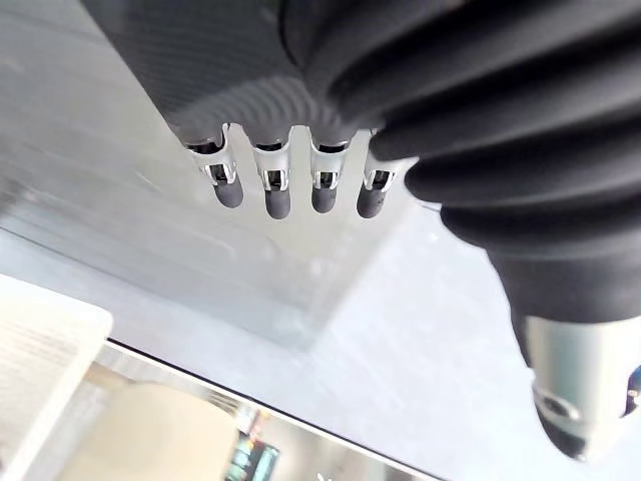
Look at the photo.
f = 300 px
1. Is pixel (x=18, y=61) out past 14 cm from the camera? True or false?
true
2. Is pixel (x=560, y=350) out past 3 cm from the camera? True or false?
true
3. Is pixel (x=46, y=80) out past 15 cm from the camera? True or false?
true
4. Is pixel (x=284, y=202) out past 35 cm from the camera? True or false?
false
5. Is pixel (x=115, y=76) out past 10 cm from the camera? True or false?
true
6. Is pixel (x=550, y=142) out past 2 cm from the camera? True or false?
true
